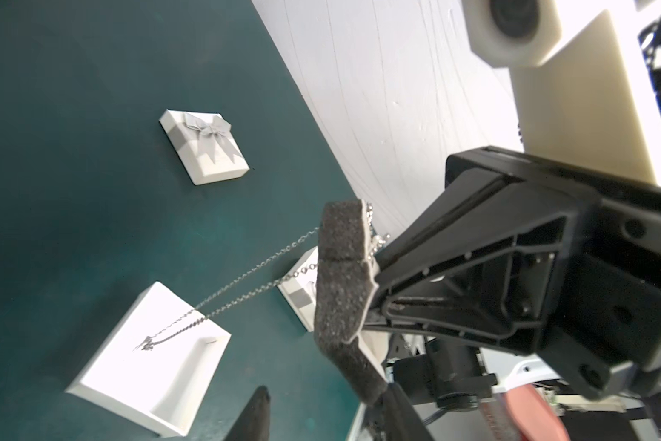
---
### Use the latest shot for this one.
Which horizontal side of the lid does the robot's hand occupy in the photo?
right

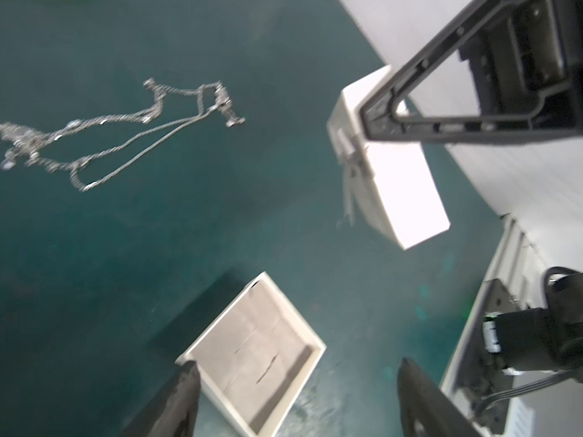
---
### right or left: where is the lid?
right

